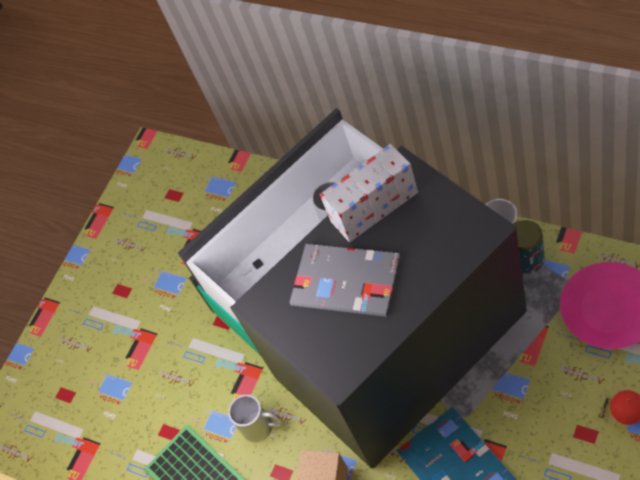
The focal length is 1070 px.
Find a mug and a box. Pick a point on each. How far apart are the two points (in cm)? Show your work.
Mug: at (252, 418), depth ≈ 228.0 cm
Box: at (369, 192), depth ≈ 197.3 cm
Offset across the image ≈ 52.3 cm
Depth offset = 228.0 − 197.3 = 30.7 cm
Straight-line distance = √(offset across the image² + depth offset²) = √(52.3² + 30.7²) = 60.6 cm
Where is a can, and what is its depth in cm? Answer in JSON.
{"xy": [530, 245], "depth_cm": 222.2}
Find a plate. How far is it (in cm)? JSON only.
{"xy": [603, 305], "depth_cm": 223.3}
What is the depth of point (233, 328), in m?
2.361
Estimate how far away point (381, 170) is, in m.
1.992
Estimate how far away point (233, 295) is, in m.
2.240
